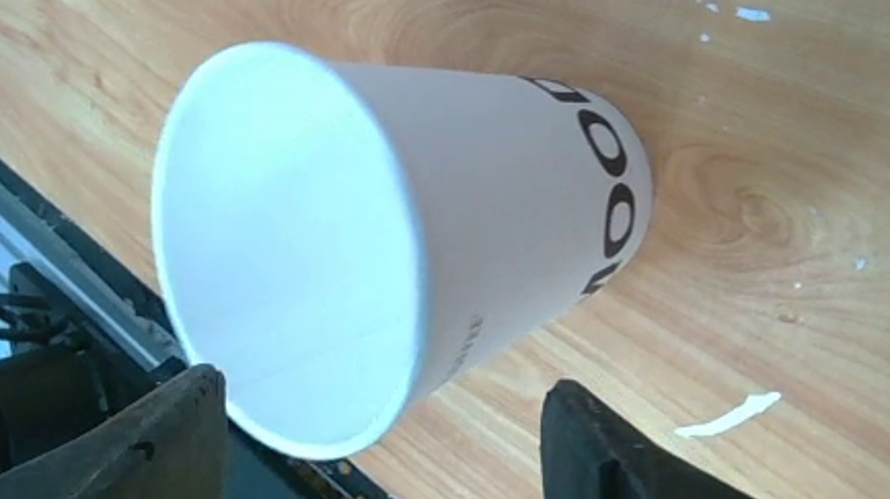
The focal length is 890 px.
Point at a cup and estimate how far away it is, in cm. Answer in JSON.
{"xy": [403, 204], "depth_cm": 15.5}
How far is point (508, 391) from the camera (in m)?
0.296
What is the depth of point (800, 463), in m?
0.232
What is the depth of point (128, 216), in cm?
44.2
